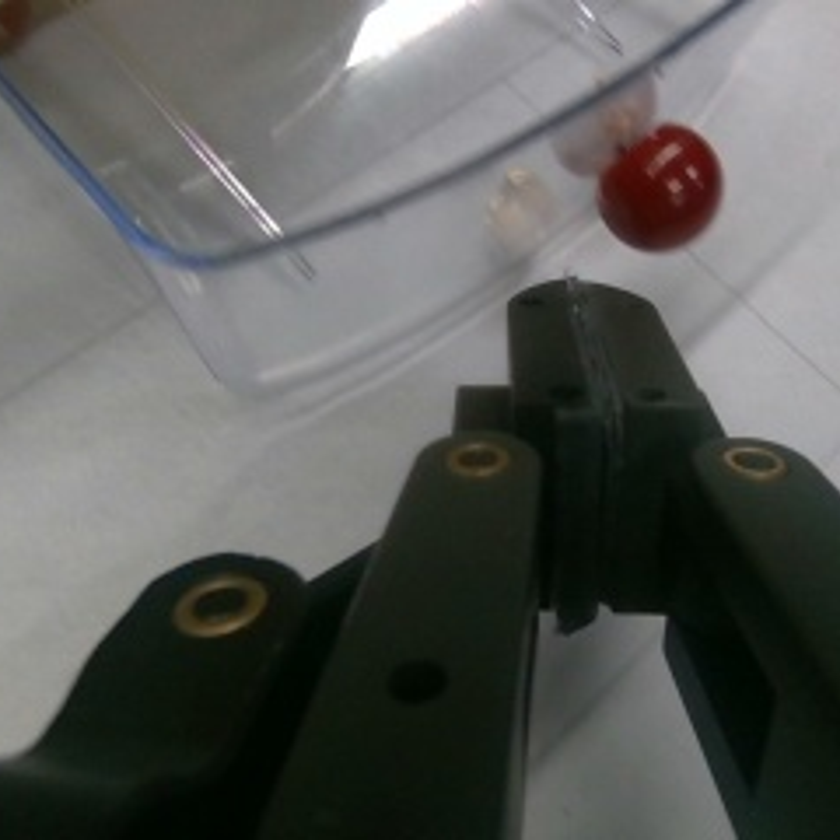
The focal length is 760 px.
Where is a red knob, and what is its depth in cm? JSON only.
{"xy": [656, 183], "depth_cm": 10.0}
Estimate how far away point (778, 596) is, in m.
0.061
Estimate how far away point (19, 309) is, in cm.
12.3
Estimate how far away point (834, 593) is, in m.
0.061
